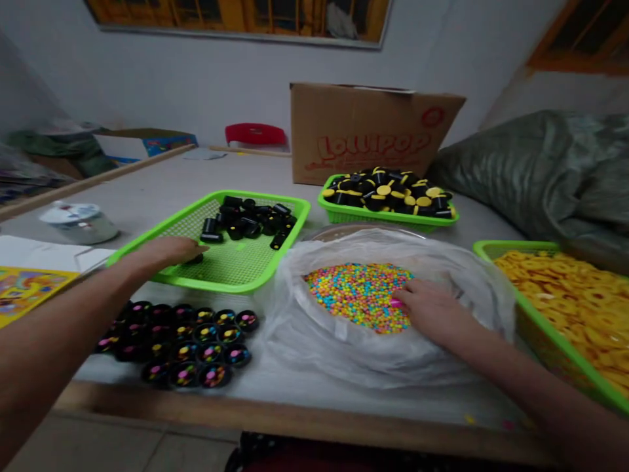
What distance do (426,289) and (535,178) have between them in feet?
1.82

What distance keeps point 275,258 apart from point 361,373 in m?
0.24

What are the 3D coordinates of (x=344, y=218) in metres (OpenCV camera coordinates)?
(0.080, -0.063, 0.553)

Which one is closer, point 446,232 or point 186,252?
point 186,252

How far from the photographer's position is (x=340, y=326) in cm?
26.8

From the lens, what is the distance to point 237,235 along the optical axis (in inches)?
19.92

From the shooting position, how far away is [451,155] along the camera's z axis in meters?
0.80

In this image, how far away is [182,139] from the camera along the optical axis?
142.6cm

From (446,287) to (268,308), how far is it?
29.6 cm

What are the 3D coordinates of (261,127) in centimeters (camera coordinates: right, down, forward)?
(-38.7, -105.5, 156.4)

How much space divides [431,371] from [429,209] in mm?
405

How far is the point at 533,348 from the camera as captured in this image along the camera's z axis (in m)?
0.31

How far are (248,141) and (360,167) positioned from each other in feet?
4.20

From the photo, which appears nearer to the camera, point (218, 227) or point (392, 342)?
point (392, 342)

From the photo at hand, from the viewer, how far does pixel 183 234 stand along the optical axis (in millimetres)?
466

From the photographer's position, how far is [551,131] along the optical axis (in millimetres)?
547

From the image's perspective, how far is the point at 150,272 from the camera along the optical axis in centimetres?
28.8

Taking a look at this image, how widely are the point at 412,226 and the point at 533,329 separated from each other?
1.034 feet

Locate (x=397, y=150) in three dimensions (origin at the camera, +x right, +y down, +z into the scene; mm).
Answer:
(261, -358, 649)

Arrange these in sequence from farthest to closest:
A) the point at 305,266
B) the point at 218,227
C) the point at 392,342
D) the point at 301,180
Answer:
the point at 301,180, the point at 218,227, the point at 305,266, the point at 392,342

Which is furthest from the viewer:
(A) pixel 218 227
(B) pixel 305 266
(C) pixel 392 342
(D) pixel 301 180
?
(D) pixel 301 180

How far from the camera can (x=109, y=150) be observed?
4.623ft
